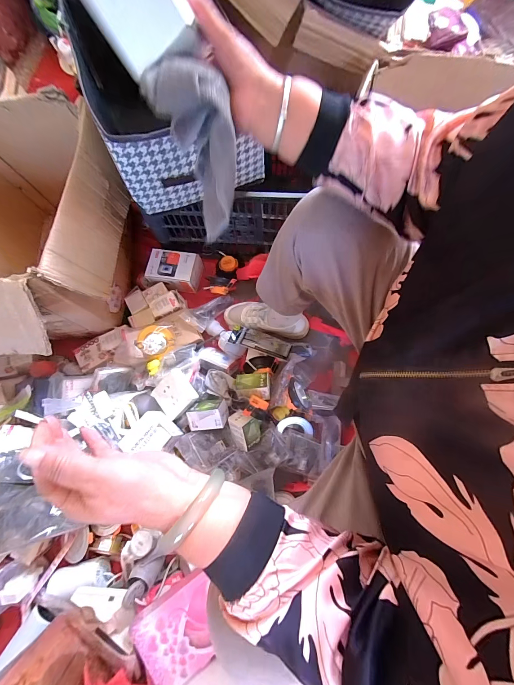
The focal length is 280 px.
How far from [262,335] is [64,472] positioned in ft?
1.983

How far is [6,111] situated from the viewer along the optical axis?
2.300 feet

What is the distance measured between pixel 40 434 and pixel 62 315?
534 millimetres

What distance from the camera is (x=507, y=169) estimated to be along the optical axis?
0.212 meters

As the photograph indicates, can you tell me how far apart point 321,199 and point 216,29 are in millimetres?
204

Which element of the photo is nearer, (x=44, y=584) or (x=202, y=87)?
(x=202, y=87)

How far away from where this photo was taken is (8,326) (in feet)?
1.834

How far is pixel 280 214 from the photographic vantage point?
722 millimetres

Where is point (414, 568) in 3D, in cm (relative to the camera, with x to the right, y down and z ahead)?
(11.8, 17.0, 21.2)

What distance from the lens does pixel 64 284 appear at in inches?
22.43

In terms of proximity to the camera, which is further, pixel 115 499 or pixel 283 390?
pixel 283 390

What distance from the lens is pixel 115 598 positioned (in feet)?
1.900

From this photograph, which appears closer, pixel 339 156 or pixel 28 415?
pixel 339 156

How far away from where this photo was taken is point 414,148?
301mm

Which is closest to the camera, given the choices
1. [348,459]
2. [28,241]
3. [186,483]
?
[186,483]

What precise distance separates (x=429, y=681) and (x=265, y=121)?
47.8cm

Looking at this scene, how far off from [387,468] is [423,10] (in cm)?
123.2

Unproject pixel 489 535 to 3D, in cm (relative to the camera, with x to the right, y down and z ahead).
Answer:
(13.8, 11.5, 16.7)

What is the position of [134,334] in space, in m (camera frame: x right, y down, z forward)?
(-0.323, -0.020, 0.756)

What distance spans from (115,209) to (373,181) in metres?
0.621

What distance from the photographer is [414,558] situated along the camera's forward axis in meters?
0.223

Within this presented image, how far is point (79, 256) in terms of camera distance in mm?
599

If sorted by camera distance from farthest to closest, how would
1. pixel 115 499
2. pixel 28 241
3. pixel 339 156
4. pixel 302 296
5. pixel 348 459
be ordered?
1. pixel 28 241
2. pixel 302 296
3. pixel 348 459
4. pixel 339 156
5. pixel 115 499
